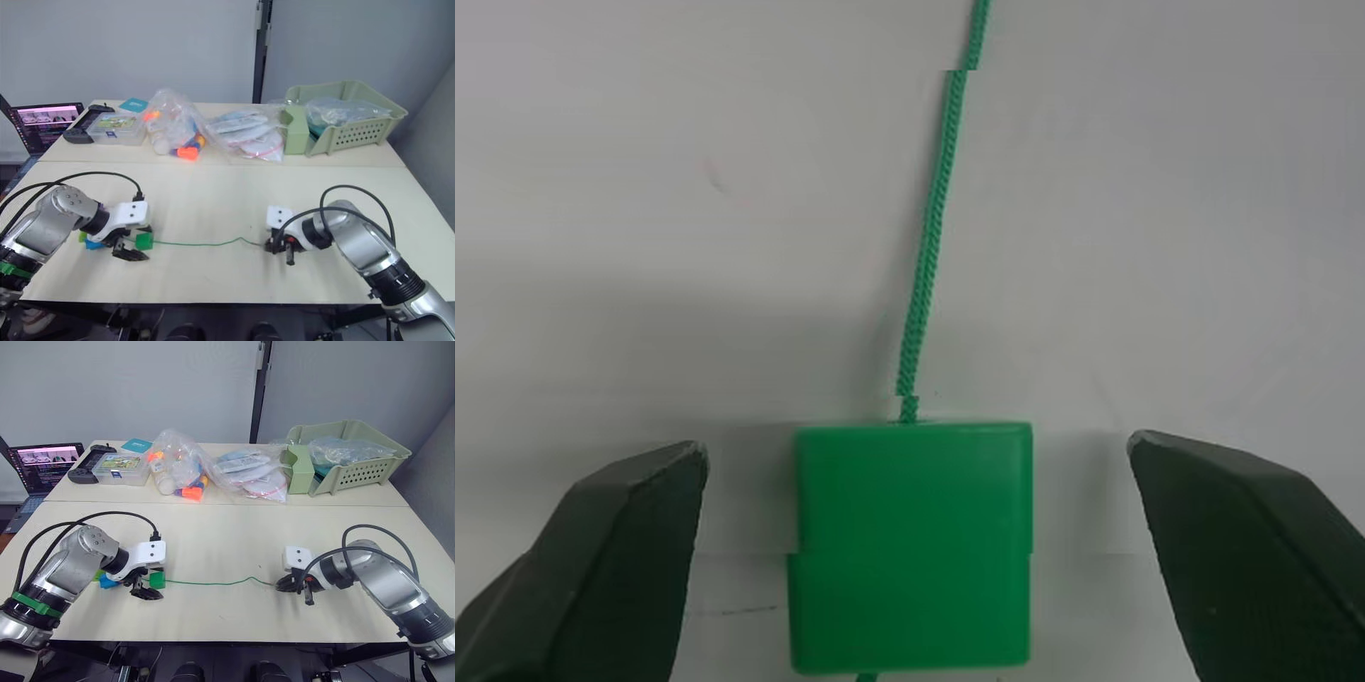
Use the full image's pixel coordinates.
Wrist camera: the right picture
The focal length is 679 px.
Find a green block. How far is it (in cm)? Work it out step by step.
Pixel: (910, 543)
Opposite edges: (908, 426), (912, 671)
Span in the image = sqrt((912 - 908)^2 + (671 - 426)^2) = 245 px
Actual span ≈ 3.3 cm
Depth = focal length * actual span / span in the image = 679 * 3.3 / 245 = 9.1 cm
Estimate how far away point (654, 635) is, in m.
0.076
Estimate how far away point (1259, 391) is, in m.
0.120
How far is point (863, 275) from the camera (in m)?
0.118
